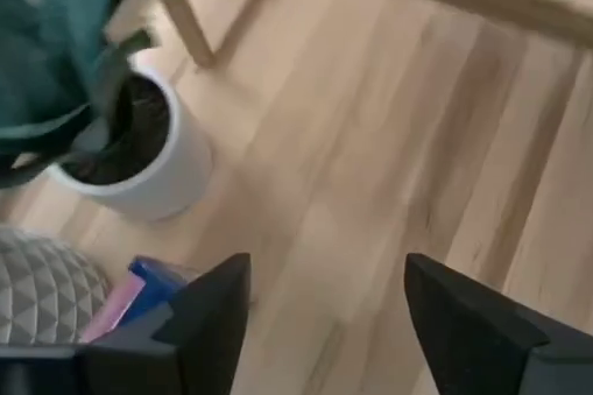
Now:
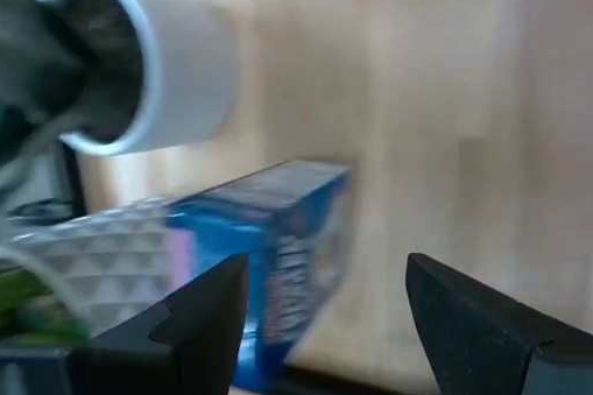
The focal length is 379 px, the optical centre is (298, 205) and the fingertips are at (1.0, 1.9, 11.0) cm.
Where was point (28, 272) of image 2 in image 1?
out of view
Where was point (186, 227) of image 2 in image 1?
[140, 275]
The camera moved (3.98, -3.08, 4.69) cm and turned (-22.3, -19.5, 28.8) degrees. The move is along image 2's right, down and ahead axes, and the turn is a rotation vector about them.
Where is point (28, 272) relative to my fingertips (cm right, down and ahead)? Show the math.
Match in image 1: out of view, so can't triangulate
Depth: about 19.5 cm
Right of the camera: about -14.1 cm
Down from the camera: about 3.5 cm
From the fingertips = (right, down, depth) - fingertips = (-14.1, 3.5, 19.5) - (1.0, 1.9, 11.0) = (-15.1, 1.6, 8.5) cm
Is that point where the fingertips would close? no
